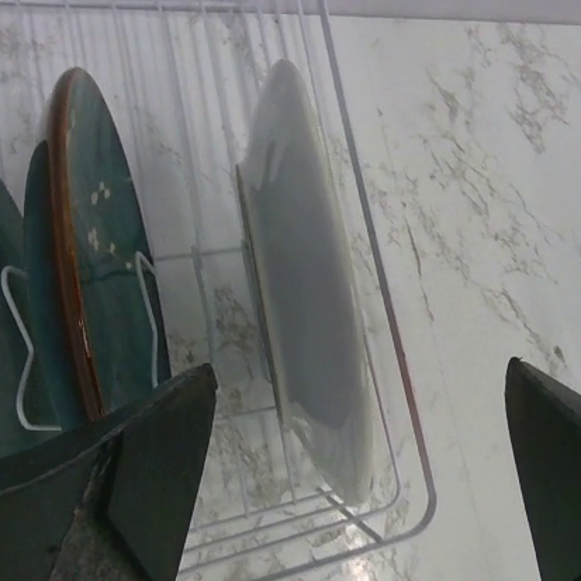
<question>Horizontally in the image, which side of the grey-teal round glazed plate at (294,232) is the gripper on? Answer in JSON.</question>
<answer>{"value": "right"}</answer>
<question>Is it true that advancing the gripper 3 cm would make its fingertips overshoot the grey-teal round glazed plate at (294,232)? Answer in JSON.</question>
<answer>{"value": false}</answer>
